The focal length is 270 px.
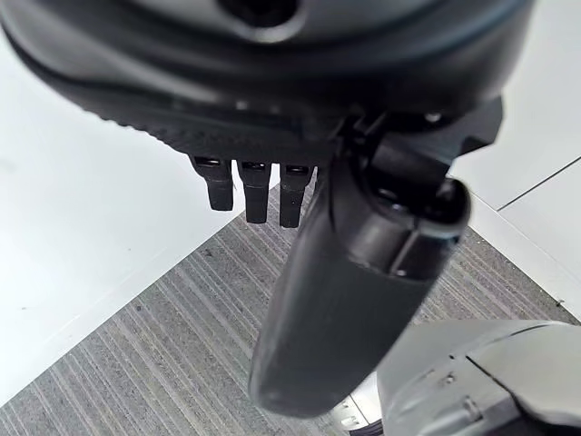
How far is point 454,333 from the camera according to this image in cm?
14.5

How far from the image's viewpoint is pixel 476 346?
130 millimetres

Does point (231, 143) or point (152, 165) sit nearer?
point (231, 143)

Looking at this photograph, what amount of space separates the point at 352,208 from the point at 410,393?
0.124 metres

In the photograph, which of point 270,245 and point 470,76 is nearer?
point 470,76

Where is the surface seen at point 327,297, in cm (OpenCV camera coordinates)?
(0.6, 1.7, 6.7)

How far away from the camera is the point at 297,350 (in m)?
0.081

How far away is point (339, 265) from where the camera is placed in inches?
2.34

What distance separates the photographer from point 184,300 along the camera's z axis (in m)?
0.649

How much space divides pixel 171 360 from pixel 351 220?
690 millimetres

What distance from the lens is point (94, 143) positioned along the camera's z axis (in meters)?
0.324

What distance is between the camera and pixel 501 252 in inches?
27.53

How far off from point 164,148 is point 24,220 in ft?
0.608

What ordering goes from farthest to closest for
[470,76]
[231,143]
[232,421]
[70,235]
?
[232,421] > [70,235] > [231,143] > [470,76]

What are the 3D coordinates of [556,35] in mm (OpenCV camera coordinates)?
(323, -246, 342)

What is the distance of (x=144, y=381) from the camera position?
1.944 feet

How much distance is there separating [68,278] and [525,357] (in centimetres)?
58.4

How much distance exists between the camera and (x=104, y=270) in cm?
50.2

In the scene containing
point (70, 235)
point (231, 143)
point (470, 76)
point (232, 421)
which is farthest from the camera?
point (232, 421)

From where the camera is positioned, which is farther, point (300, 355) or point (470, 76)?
point (300, 355)

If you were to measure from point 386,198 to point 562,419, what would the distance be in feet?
0.317

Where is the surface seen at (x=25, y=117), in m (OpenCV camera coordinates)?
(-0.261, -0.105, 0.257)

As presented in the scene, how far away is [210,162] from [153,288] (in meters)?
0.663
